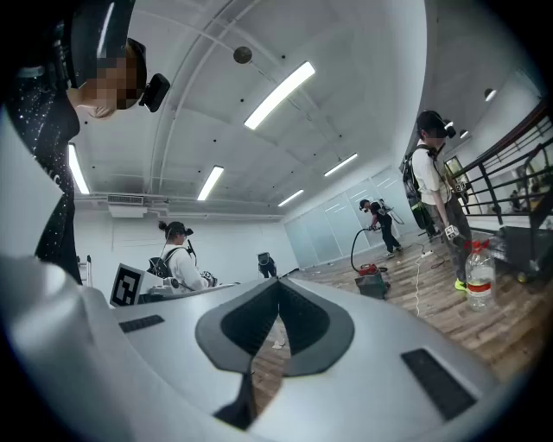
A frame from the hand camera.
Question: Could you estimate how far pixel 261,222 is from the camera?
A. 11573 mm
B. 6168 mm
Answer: B

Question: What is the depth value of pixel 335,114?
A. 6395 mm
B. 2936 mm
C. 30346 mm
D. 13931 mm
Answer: B

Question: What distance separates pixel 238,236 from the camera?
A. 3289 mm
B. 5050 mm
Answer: B

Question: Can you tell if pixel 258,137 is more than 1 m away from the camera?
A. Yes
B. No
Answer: A

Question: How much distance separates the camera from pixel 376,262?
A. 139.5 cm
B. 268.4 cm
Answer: B

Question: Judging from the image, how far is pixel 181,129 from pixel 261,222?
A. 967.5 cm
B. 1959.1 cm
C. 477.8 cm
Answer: C

